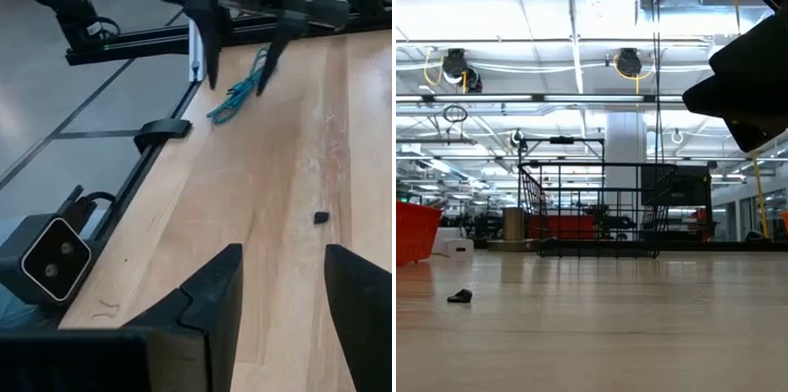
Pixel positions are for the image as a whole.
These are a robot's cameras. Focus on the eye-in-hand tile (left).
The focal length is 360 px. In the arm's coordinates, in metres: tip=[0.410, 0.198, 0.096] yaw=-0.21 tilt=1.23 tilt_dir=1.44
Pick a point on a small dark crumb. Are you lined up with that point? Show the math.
Small dark crumb: pixel (322, 218)
Going straight down, the gripper lands at: (312, 391)
Offset right in the image ~ 0.021 m
Offset up in the image ~ 0.112 m
Image right, in the arm's axes = (cos(yaw), sin(yaw)) = (cos(-0.21), sin(-0.21)) = (0.978, -0.208)
Image up, in the arm's axes = (-sin(yaw), cos(yaw)) = (0.208, 0.978)
Move = offset right * image right + offset up * image up = 0.021 * (0.978, -0.208) + 0.112 * (0.208, 0.978) = (0.044, 0.105) m
Target = tip + move = (0.410, 0.198) + (0.044, 0.105) = (0.454, 0.303) m
Length of the move = sqrt(0.044**2 + 0.105**2) = 0.114 m
Lined up (within 0.02 m)? 0.114 >= 0.02, so no
